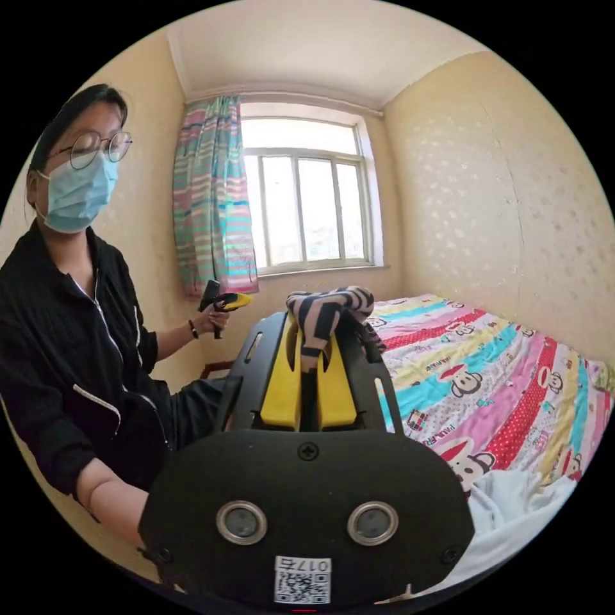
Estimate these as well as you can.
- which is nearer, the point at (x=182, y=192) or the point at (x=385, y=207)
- the point at (x=182, y=192)
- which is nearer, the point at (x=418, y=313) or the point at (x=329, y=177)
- the point at (x=418, y=313)
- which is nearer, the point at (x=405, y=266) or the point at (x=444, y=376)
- the point at (x=444, y=376)
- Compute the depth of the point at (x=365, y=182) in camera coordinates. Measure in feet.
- 5.9 ft
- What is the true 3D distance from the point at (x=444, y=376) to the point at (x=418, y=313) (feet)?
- 2.5 ft
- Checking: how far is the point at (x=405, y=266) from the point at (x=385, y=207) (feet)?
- 2.4 ft
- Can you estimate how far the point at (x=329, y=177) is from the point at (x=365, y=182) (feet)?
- 1.5 ft
